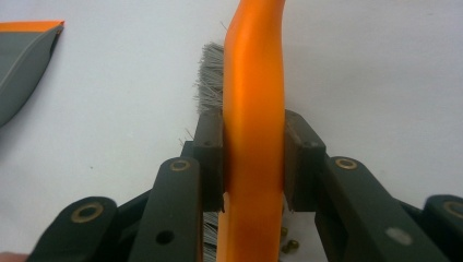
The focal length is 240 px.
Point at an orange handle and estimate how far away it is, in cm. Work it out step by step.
Pixel: (249, 221)
Edges: (225, 130), (283, 132)
Size in the image = √((283 − 225)² + (132 − 130)²) = 58 px
Actual size ≈ 2.1 cm
Depth = focal length × actual size ÷ size in the image = 240 × 2.1 ÷ 58 = 8.7 cm
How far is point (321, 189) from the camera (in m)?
0.073
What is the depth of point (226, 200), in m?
0.087
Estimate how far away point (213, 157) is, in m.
0.075
